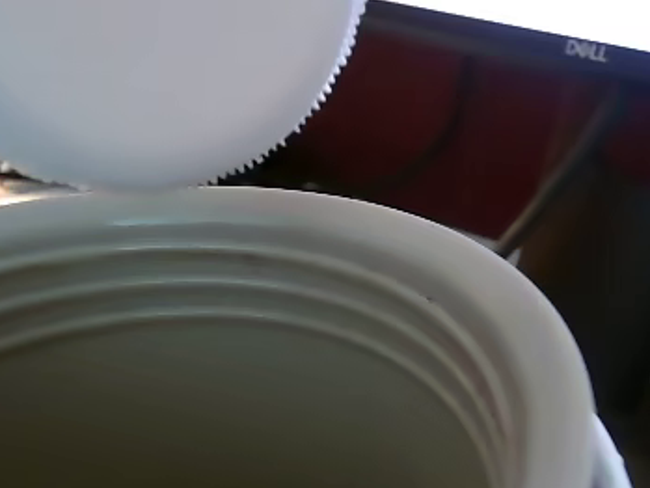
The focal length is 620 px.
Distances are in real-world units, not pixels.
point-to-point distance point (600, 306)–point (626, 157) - 6.5 cm.
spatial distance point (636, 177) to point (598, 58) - 7.5 cm.
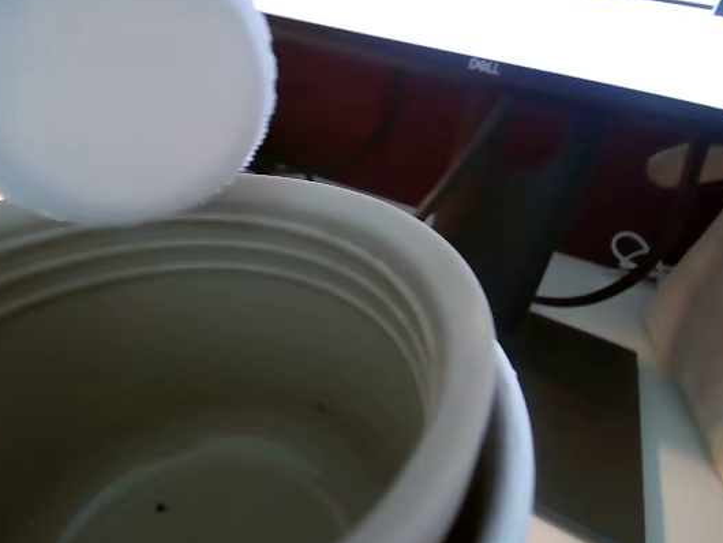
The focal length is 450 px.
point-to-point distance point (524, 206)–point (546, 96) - 8.5 cm.
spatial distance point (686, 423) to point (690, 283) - 10.4 cm.
